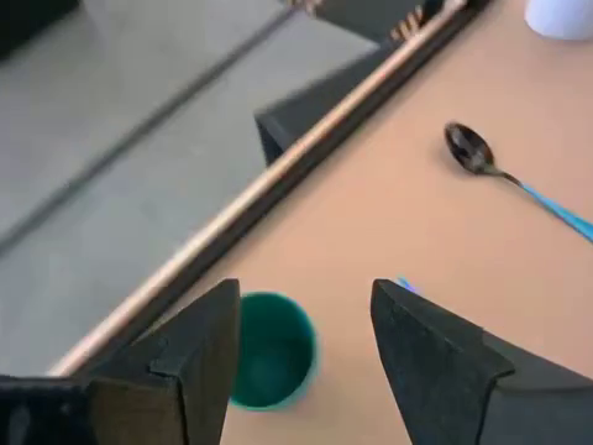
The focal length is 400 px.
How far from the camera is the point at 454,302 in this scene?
1.227 feet

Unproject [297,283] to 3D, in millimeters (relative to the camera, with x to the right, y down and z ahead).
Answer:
(0, 61, 397)

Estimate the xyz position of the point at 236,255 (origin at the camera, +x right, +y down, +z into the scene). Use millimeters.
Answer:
(-64, 34, 418)

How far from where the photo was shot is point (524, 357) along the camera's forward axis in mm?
66

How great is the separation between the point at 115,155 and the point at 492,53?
1.560 meters

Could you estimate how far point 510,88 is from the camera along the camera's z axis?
1.610 feet

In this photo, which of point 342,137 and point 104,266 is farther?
point 104,266

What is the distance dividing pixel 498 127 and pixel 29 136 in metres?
2.040

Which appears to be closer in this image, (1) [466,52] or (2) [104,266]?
(1) [466,52]

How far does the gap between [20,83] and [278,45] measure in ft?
4.552

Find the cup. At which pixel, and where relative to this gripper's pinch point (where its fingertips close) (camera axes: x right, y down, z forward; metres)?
[269, 364], offset (-0.027, 0.106, 0.244)

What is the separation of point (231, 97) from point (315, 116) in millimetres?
960

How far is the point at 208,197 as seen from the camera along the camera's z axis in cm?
152.1

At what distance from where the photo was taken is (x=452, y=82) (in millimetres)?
505

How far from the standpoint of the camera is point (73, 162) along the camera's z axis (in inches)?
66.62

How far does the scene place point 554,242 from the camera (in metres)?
0.393

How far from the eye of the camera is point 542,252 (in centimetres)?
38.9

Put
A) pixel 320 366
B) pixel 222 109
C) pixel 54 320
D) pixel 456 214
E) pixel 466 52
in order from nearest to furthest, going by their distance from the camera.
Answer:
1. pixel 320 366
2. pixel 456 214
3. pixel 466 52
4. pixel 54 320
5. pixel 222 109
